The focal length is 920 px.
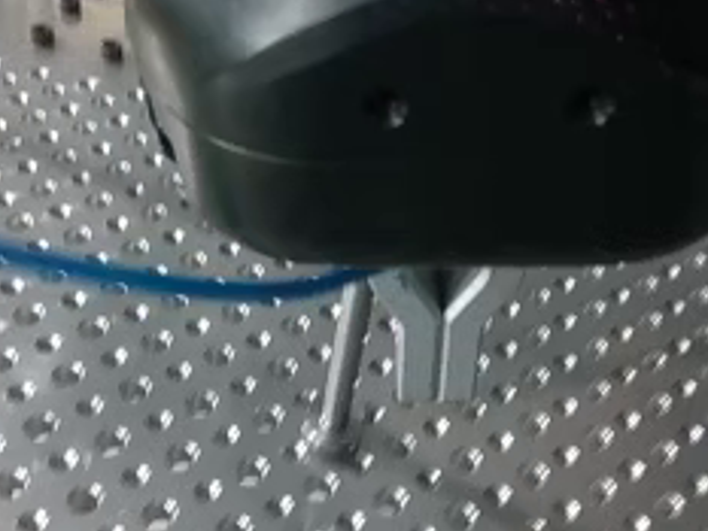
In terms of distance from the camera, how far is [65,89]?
1.251 ft

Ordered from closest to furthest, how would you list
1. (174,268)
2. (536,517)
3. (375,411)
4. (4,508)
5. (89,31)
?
(4,508) < (536,517) < (375,411) < (174,268) < (89,31)

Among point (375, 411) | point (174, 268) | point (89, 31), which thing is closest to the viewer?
point (375, 411)

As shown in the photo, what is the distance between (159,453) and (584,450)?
0.13 metres

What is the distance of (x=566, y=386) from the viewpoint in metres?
0.30

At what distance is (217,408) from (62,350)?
0.05 m

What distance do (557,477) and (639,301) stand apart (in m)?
0.09

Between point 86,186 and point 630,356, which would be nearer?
point 630,356

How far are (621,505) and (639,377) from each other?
0.180ft

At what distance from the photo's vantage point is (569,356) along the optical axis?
0.31 metres

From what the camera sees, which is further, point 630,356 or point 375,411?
point 630,356

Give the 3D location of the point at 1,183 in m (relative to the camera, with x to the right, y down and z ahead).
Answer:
(-0.125, -0.029, 0.333)

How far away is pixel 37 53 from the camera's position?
1.309 feet

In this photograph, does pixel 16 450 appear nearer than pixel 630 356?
Yes

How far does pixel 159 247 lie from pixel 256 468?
9.7cm

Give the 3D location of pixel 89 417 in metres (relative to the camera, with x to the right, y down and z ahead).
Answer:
(-0.076, 0.044, 0.263)

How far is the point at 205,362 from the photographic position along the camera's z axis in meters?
0.28

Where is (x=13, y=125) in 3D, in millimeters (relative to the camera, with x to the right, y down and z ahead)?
(-130, -53, 359)

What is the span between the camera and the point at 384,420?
27.7 centimetres

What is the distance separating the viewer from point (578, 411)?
0.29 m

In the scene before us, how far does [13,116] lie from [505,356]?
0.21m

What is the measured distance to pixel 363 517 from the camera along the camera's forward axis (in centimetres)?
24.9

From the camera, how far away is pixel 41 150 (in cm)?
35.0
